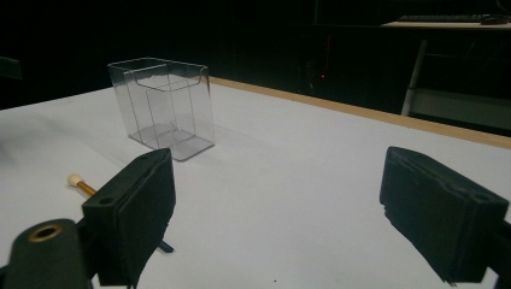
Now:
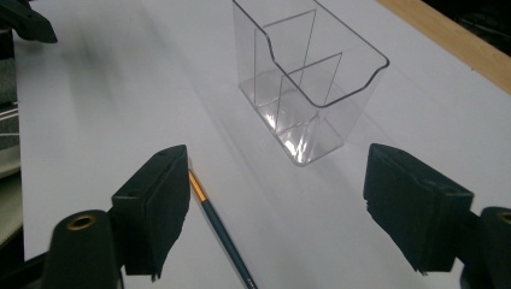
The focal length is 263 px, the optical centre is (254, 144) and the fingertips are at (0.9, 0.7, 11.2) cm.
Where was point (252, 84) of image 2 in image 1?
[138, 134]
